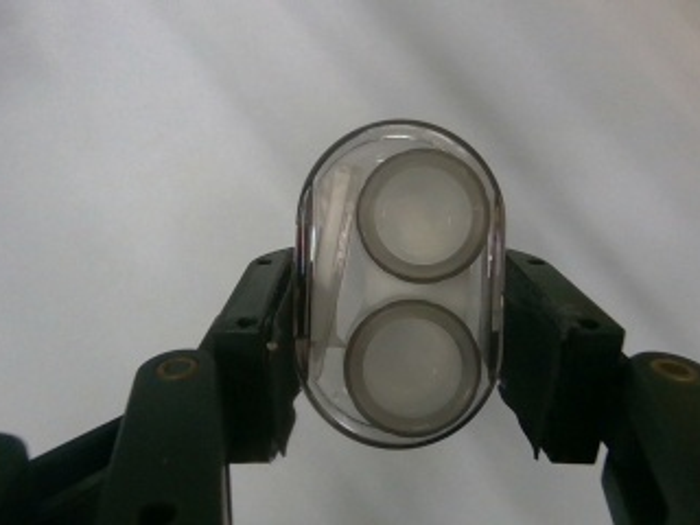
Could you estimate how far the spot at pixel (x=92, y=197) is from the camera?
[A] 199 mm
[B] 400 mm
A
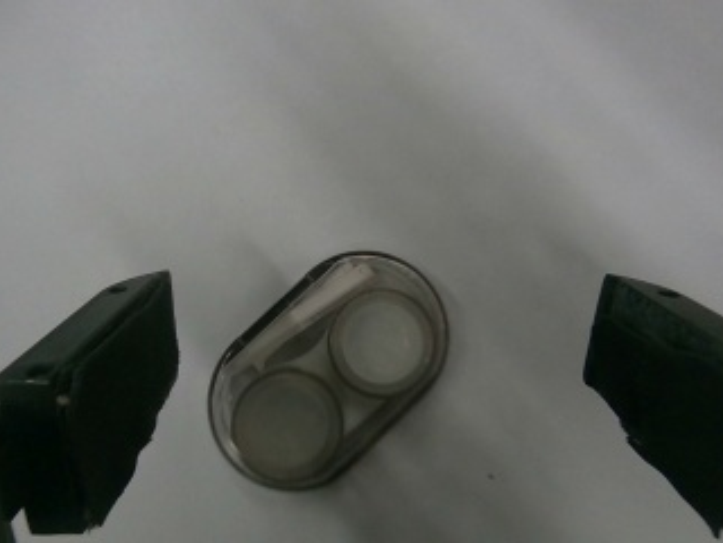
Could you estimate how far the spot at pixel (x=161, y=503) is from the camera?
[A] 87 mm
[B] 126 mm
B
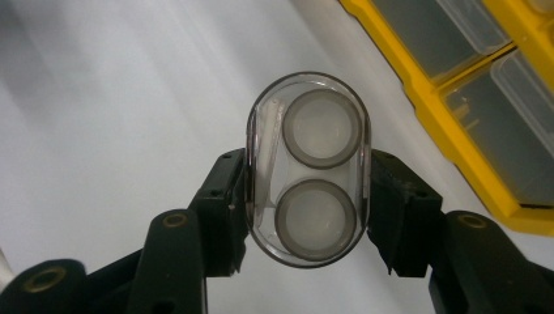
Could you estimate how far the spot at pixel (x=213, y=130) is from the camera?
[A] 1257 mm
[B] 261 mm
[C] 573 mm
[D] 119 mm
B
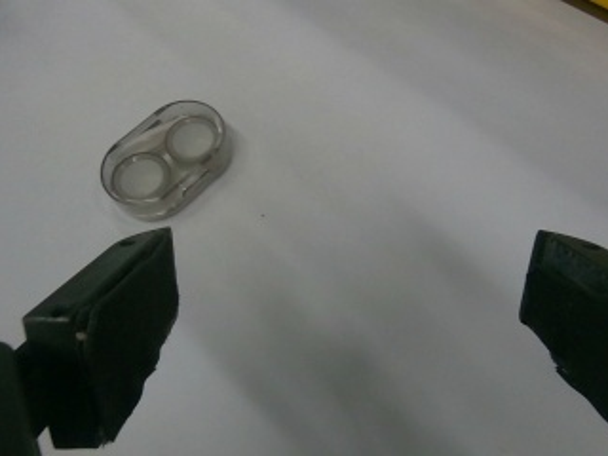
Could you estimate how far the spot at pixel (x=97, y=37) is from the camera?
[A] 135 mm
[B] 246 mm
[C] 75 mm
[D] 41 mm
B
